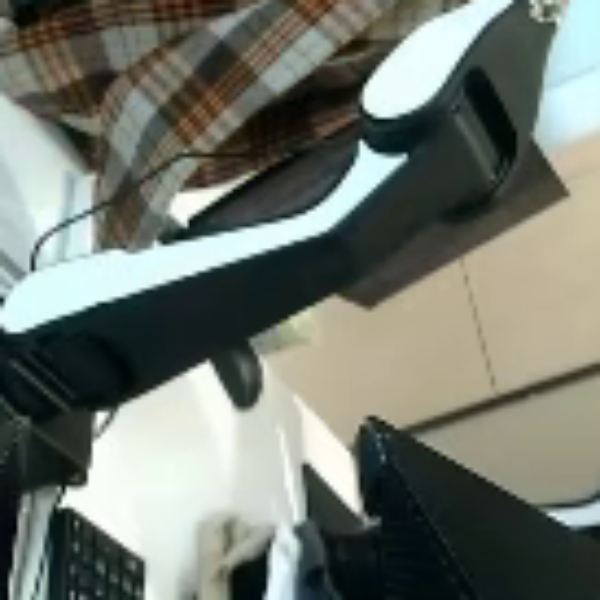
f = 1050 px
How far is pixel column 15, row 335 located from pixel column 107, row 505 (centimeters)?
28.3cm
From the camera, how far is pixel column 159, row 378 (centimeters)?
65.9cm
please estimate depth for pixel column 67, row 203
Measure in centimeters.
110.1cm
